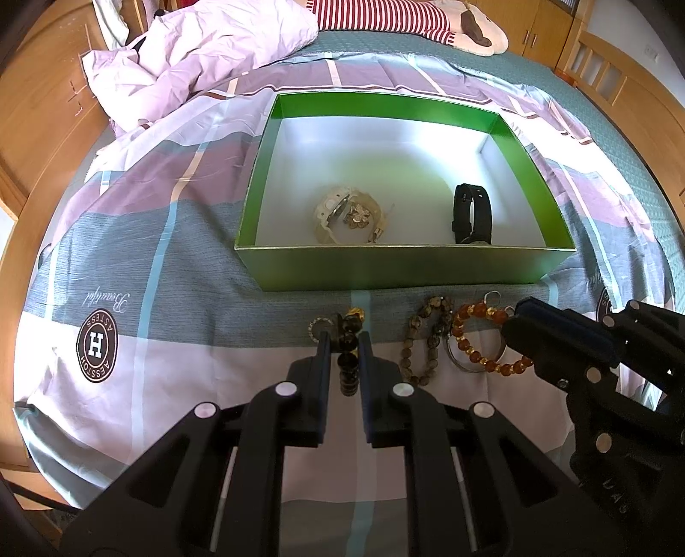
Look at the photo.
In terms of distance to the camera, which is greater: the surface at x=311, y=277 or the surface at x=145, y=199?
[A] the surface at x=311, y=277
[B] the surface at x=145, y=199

B

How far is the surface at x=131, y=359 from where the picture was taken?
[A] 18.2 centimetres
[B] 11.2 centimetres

A

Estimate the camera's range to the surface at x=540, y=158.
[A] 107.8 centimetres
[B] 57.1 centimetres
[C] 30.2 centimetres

C

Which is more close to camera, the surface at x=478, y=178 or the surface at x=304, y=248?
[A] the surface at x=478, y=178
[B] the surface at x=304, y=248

B

